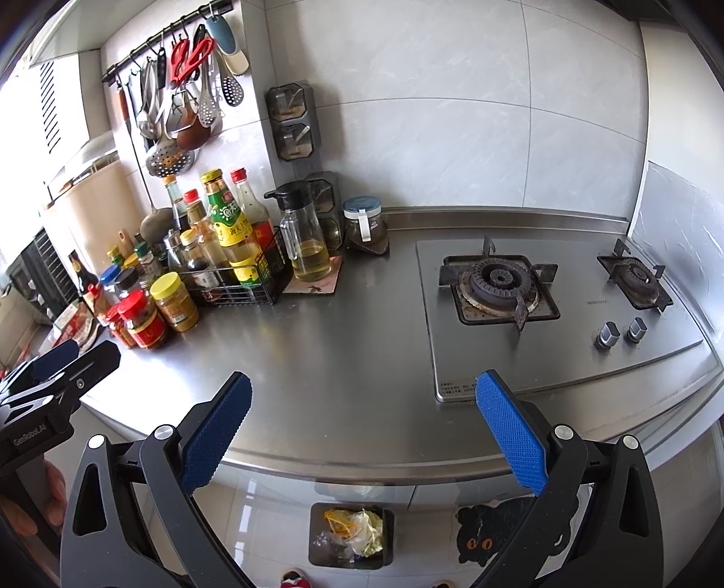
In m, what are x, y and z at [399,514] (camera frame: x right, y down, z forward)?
(0.141, 0.807, 0.794)

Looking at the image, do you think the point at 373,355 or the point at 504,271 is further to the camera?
the point at 504,271

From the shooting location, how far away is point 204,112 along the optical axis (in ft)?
1.282

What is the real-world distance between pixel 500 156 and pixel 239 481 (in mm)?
1150

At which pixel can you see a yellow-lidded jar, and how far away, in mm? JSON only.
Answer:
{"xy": [174, 303], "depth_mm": 455}

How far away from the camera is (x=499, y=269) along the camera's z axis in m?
0.477

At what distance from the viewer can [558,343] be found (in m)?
0.355

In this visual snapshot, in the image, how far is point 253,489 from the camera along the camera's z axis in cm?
73.6

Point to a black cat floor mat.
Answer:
(489, 534)

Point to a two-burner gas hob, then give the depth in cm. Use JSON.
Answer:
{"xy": [543, 308], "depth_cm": 41.8}

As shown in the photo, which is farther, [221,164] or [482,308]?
[221,164]

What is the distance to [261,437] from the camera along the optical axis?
1.043 feet

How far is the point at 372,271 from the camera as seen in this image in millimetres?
568

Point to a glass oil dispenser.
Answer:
(308,240)

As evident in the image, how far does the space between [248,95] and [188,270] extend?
37.3cm

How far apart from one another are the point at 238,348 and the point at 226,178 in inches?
14.30

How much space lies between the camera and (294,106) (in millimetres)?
450

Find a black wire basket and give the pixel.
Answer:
(254, 281)

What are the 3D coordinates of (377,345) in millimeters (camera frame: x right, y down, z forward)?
(24, 73, 421)

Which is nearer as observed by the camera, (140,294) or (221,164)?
(140,294)

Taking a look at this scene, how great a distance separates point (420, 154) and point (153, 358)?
0.743 m

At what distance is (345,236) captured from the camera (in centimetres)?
62.8

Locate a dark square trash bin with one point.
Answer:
[317,557]
